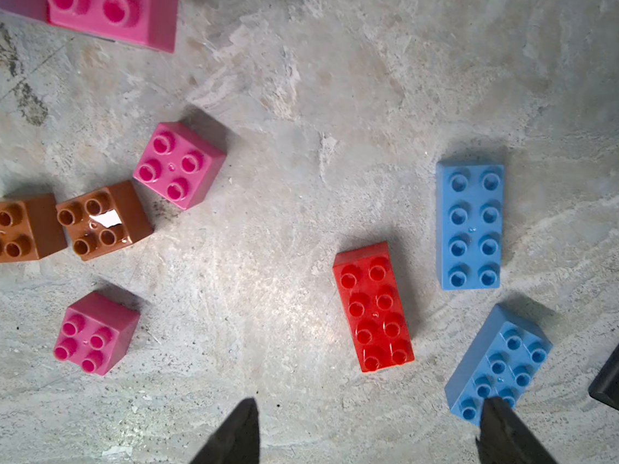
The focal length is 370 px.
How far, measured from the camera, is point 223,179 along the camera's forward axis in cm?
21.4

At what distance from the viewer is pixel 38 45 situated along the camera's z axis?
0.21 metres

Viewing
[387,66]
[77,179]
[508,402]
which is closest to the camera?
[387,66]

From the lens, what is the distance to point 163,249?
0.23 meters

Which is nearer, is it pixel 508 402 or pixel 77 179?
pixel 508 402

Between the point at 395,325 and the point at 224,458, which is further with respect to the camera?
the point at 395,325

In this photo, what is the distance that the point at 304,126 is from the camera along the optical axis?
0.649 ft

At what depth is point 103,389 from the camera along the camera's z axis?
0.27 meters

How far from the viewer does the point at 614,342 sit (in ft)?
0.67

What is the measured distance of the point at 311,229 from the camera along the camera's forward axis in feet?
0.70

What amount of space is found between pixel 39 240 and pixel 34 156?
0.144 ft

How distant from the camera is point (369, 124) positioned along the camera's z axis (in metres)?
0.19

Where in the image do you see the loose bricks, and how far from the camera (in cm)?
(373, 307), 20.2 cm

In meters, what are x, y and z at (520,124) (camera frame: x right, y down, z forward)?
(0.113, -0.054, 0.179)

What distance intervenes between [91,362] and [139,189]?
9.7 cm

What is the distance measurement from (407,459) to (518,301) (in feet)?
0.42

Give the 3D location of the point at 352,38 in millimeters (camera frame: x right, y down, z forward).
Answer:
(23, -92, 181)

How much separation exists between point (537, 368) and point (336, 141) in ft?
0.54
